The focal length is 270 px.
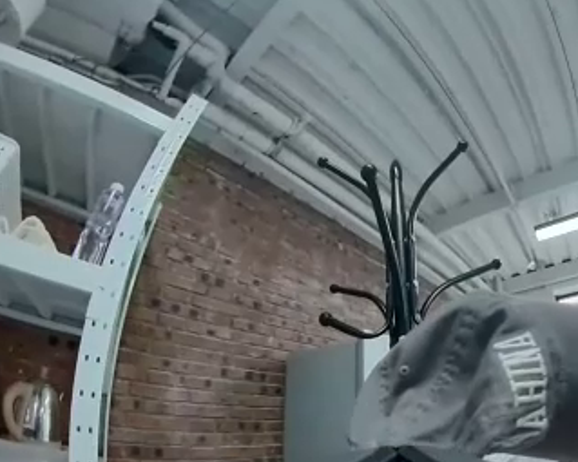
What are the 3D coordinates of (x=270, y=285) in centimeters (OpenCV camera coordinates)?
(-10.4, 29.0, 151.3)

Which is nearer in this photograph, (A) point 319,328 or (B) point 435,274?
(A) point 319,328

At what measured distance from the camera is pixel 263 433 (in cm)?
109.3

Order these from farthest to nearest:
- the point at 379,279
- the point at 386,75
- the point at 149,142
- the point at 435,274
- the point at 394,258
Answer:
1. the point at 435,274
2. the point at 379,279
3. the point at 386,75
4. the point at 149,142
5. the point at 394,258

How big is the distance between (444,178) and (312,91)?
1.161 m

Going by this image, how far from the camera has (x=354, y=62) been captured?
147.1 centimetres

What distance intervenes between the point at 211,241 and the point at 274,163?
0.551m

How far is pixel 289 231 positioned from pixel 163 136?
111.8 centimetres

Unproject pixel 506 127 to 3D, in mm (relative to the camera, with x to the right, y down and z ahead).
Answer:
(1332, -779, 1440)

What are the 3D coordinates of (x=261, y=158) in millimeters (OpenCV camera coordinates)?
(-155, -398, 1602)

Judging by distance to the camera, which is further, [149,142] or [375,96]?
[375,96]

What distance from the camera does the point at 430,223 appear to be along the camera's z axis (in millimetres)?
2284

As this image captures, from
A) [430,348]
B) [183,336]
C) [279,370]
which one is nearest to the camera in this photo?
[430,348]

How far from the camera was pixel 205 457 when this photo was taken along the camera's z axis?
3.060ft

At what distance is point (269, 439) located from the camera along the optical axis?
3.569 feet

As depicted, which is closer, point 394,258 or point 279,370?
point 394,258

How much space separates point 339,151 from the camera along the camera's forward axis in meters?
2.000

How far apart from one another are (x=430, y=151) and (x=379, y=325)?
133.0 centimetres

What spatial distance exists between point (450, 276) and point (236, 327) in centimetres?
216.2

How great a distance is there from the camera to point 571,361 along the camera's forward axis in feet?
0.277

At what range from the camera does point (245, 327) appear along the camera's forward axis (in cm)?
132.2

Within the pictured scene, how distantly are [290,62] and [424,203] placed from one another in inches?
59.62

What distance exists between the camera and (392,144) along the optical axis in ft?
6.044
